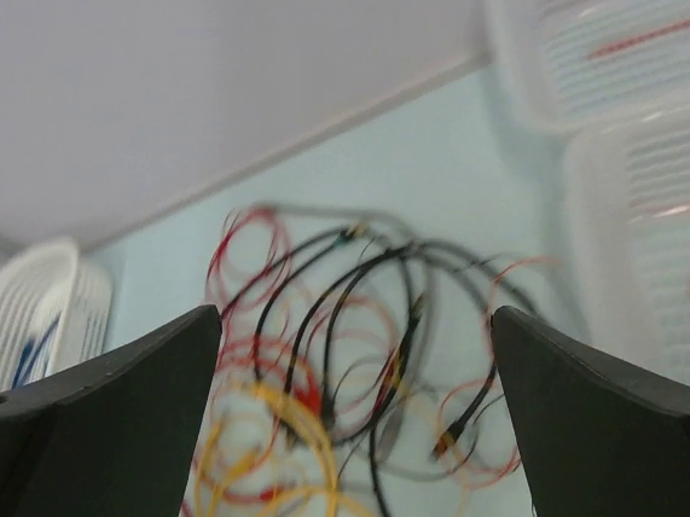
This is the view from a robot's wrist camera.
Estimate the camera's range to the surface at (x=653, y=225).
Around 0.393 m.

Estimate, in the real 3D scene, the distance from the surface at (x=132, y=64) to the surface at (x=307, y=44).
Around 0.205 m.

Give me the range from the camera to the surface at (x=399, y=103).
Around 0.607 m.

Okay, the surface at (x=220, y=253) versus the surface at (x=132, y=64): which one's closer to the camera?
The surface at (x=132, y=64).

Tell me how far into the scene the surface at (x=145, y=63) sits, measured from the camera.
Around 0.552 m.

how far apart the surface at (x=653, y=225) and the surface at (x=145, y=63)
Around 0.556 m.

I want to know how far the surface at (x=220, y=253) is from the surface at (x=657, y=297).
Around 0.519 m.

